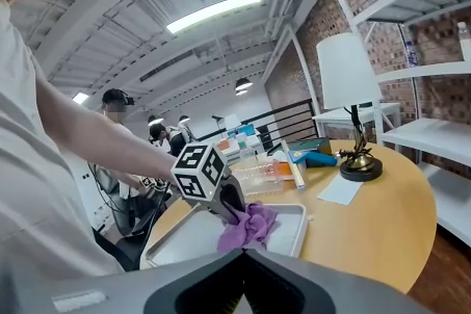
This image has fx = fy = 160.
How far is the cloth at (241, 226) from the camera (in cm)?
36.8
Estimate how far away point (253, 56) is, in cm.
352.8
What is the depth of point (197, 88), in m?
4.555
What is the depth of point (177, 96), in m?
4.547
